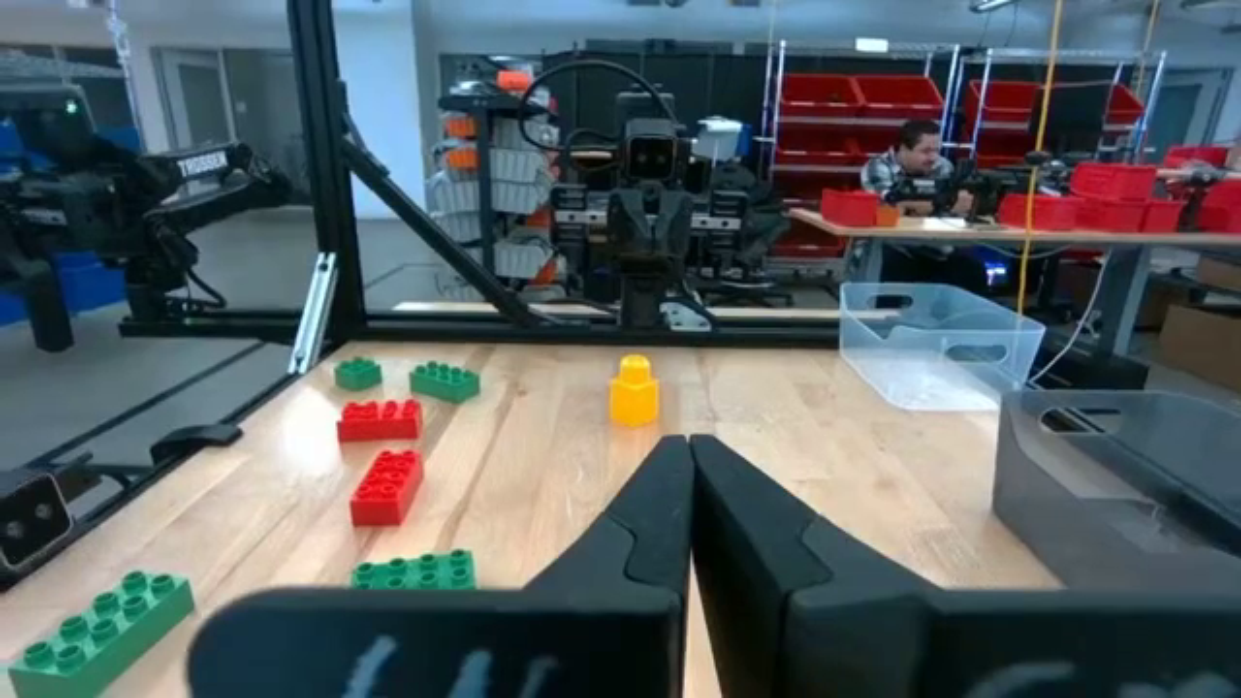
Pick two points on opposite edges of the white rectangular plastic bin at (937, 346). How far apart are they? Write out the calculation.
Actual span ~ 19.0 cm
Opposite edges: (840, 347), (1038, 347)
Apparent span = 1038 - 840 = 198 px
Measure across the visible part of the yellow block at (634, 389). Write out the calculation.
Actual span ~ 6.1 cm
Opposite edges: (634, 355), (634, 425)
Apparent span = 425 - 355 = 70 px
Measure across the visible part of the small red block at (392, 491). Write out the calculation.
Actual span ~ 3.4 cm
Opposite edges: (366, 479), (411, 501)
Apparent span = sqrt((411 - 366)**2 + (501 - 479)**2) = 50 px
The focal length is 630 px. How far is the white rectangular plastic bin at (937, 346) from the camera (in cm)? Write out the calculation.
Distance from the camera = focal length * actual span / apparent span = 630 * 19.0 / 198 = 60.5 cm
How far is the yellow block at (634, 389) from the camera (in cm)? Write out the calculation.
Distance from the camera = focal length * actual span / apparent span = 630 * 6.1 / 70 = 54.9 cm
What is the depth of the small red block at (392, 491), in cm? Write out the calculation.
Distance from the camera = focal length * actual span / apparent span = 630 * 3.4 / 50 = 42.8 cm
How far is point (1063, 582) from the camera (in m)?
0.354
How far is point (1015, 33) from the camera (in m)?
3.859
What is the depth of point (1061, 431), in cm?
43.4
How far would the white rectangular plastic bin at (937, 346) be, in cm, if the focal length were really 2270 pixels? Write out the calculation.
Distance from the camera = focal length * actual span / apparent span = 2270 * 19.0 / 198 = 217.8 cm
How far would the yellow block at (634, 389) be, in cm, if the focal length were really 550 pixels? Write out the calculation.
Distance from the camera = focal length * actual span / apparent span = 550 * 6.1 / 70 = 47.9 cm
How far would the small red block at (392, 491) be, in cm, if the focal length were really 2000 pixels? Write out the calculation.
Distance from the camera = focal length * actual span / apparent span = 2000 * 3.4 / 50 = 136.0 cm
